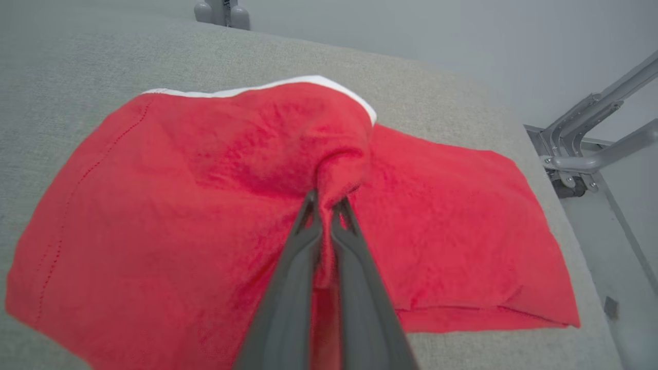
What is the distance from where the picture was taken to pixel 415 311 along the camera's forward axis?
0.160 metres

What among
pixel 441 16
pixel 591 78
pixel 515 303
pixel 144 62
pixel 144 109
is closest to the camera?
pixel 144 109

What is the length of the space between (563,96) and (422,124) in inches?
28.38

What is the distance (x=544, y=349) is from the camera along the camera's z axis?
175mm

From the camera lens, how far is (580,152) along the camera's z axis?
0.767 m

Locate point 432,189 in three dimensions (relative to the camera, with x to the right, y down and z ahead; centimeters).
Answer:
(7.5, 0.6, 18.2)

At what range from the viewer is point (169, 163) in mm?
126

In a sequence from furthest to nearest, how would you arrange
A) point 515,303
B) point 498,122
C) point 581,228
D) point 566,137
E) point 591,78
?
1. point 566,137
2. point 581,228
3. point 591,78
4. point 498,122
5. point 515,303

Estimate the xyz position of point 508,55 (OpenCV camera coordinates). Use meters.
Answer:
(0.433, -0.302, 0.590)

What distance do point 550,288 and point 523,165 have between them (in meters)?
0.150

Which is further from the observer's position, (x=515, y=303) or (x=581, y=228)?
(x=581, y=228)

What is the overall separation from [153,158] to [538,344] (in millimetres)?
283

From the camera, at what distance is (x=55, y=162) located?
170mm

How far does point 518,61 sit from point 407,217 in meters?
0.675

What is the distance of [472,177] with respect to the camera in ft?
0.657

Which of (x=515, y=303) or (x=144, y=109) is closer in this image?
(x=144, y=109)

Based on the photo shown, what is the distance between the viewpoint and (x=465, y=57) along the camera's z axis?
602 millimetres

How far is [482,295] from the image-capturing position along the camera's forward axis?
0.530 feet

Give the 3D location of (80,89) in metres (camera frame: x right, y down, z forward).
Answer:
(-0.215, -0.080, 0.207)

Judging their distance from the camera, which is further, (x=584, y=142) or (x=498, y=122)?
(x=584, y=142)

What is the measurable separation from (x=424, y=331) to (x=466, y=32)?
0.632m

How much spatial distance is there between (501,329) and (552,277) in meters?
0.054

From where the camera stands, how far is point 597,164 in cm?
69.1
